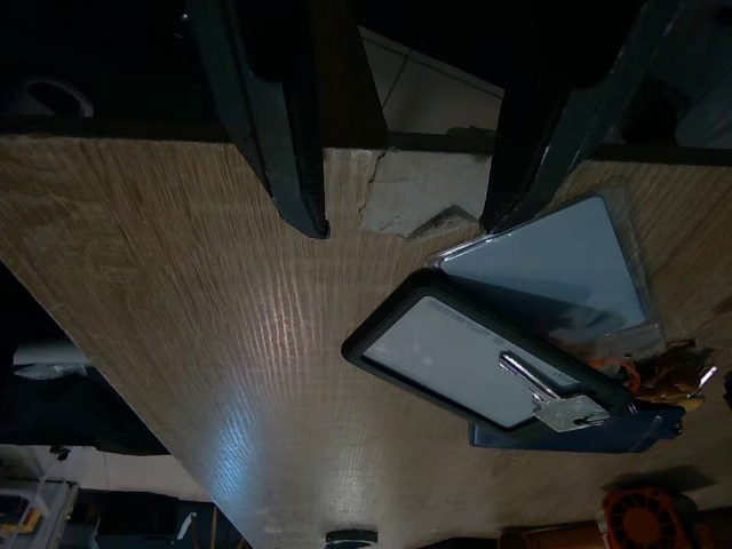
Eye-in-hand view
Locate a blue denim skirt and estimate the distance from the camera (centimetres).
No blue denim skirt in view.
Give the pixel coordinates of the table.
(195, 344)
